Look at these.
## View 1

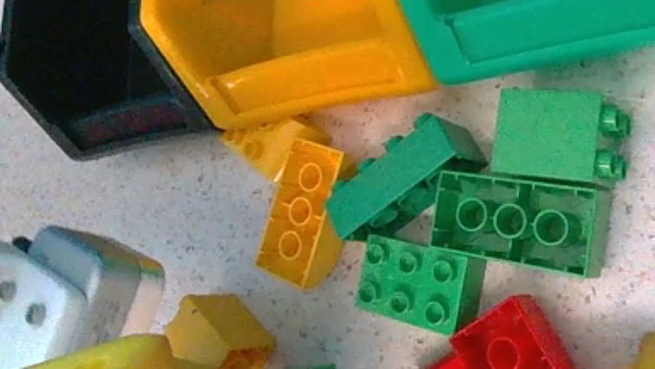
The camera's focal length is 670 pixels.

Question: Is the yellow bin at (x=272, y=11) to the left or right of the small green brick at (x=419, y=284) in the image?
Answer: Left.

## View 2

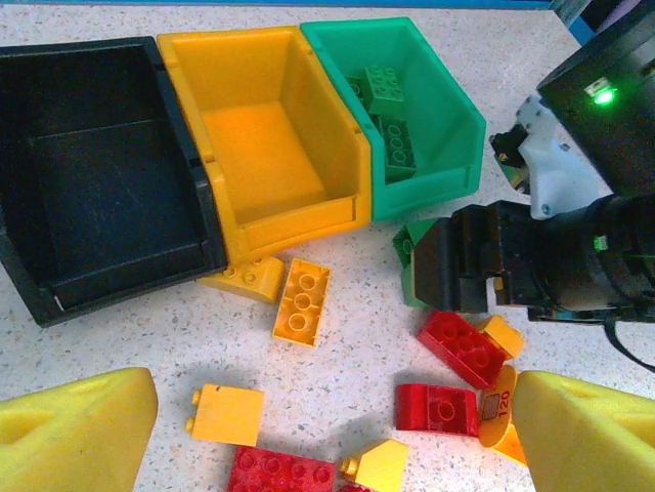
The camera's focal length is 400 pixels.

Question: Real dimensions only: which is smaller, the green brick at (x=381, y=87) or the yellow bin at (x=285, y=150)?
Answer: The green brick.

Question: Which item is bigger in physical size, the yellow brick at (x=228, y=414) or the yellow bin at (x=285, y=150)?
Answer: The yellow bin.

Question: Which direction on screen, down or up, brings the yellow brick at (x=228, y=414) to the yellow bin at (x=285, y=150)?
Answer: Up.

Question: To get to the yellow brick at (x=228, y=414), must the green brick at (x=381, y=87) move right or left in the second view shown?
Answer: Left.

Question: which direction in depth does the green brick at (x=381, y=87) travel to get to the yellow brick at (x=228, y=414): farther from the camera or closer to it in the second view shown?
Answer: Closer.

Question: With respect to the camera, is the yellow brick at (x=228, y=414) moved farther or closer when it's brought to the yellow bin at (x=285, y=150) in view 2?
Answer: Farther.

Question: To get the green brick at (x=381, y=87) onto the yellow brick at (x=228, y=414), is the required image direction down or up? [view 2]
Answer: Down.

